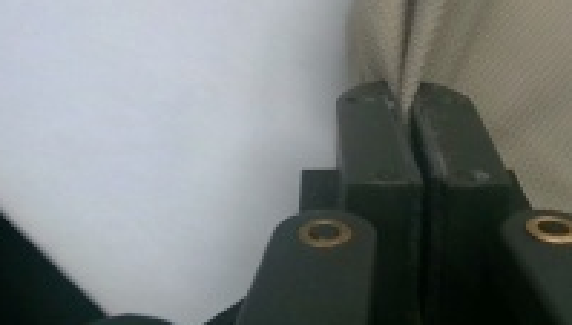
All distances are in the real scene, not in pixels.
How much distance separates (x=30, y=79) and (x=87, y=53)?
0.014m

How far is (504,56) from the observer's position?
0.458 feet

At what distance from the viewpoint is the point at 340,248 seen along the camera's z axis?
75 mm

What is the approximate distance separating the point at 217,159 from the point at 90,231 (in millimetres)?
30

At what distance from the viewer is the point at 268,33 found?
14.7cm

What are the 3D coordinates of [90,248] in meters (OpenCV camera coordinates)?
(-0.040, 0.018, 0.135)

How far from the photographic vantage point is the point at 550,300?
0.202 ft

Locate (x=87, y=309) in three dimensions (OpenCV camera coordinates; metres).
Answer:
(-0.040, 0.030, 0.133)

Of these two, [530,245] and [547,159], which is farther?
[547,159]

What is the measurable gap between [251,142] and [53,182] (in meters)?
0.043

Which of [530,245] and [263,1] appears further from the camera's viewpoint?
[263,1]

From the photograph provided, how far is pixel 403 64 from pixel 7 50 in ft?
0.298

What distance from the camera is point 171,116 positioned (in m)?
0.142

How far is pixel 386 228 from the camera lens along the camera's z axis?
0.277 feet

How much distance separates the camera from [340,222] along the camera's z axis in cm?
8.0

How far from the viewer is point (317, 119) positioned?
14.2cm

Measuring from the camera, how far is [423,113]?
102 mm

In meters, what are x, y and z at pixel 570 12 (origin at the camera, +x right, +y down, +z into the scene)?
(0.070, -0.037, 0.145)

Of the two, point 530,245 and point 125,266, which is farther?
point 125,266

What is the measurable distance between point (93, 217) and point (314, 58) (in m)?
0.060
